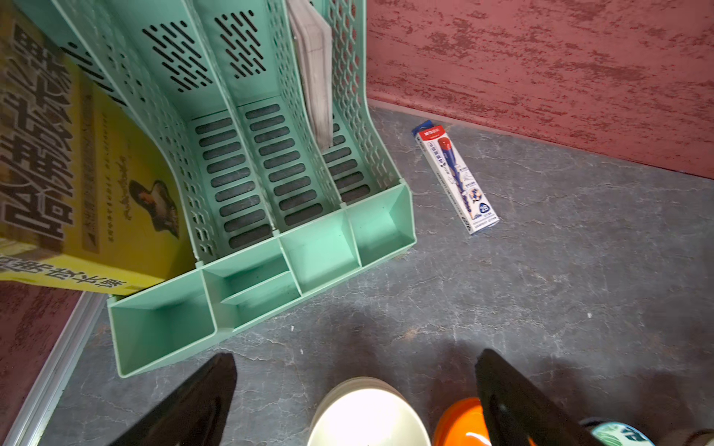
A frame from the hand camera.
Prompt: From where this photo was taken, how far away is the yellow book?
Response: 18 centimeters.

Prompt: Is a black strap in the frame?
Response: No.

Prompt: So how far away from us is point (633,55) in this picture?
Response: 34 centimeters.

